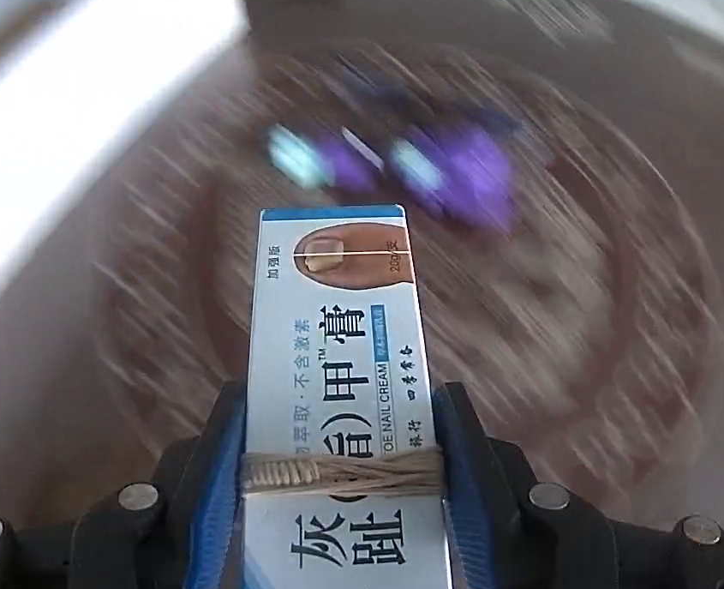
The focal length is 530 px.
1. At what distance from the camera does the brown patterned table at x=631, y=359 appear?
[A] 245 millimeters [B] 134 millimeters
A
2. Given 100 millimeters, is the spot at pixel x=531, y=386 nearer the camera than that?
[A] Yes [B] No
B
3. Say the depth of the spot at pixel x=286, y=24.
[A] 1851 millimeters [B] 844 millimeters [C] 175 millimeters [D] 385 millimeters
D
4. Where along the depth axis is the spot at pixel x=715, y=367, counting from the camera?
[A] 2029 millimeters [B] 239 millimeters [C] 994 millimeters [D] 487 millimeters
B
